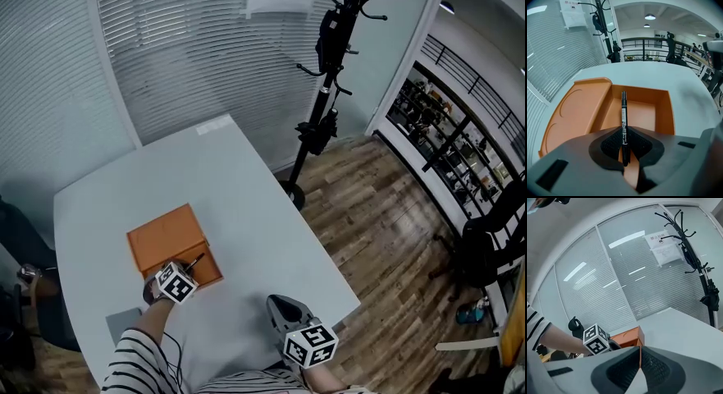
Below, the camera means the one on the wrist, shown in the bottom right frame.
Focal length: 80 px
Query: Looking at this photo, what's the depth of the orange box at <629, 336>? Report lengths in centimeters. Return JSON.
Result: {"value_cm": 38.9}
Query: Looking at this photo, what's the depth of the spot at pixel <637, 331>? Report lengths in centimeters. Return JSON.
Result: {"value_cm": 40.7}
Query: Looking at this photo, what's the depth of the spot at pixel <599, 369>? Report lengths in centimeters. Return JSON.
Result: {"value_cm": 4.3}
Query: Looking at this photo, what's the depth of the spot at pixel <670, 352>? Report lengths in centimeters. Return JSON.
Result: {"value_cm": 5.9}
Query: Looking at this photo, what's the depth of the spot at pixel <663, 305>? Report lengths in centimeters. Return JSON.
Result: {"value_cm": 82.0}
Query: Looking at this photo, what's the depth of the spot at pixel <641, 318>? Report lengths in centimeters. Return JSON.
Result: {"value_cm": 89.0}
